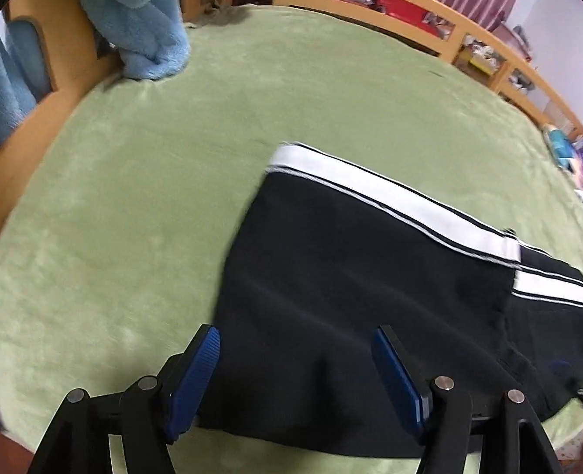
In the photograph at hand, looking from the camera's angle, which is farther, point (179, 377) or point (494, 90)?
point (494, 90)

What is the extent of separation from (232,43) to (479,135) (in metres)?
0.607

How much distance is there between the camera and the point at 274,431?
0.489ft

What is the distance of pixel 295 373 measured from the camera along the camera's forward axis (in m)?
0.164

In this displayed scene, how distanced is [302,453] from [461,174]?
43.9 cm

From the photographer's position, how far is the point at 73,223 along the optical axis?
208 millimetres

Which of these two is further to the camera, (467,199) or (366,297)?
(467,199)

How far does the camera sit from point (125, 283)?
0.630 feet

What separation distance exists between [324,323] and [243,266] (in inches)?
3.02

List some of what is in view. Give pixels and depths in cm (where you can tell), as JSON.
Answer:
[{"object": "green blanket", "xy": [147, 184], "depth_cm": 24.9}, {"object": "light blue towel", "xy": [142, 22]}, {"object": "black pants", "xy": [365, 288], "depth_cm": 21.1}]

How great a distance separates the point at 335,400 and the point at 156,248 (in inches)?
7.47

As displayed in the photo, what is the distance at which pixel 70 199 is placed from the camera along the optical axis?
220 mm

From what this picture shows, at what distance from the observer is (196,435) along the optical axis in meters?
0.142

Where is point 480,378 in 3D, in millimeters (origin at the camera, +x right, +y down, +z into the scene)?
(175, 126, 176)

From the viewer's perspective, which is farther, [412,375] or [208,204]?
[208,204]

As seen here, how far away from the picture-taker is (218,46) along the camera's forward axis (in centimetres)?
47.1

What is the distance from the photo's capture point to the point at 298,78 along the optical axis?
424mm

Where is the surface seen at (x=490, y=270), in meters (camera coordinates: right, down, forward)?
(0.208, 0.031, 0.223)
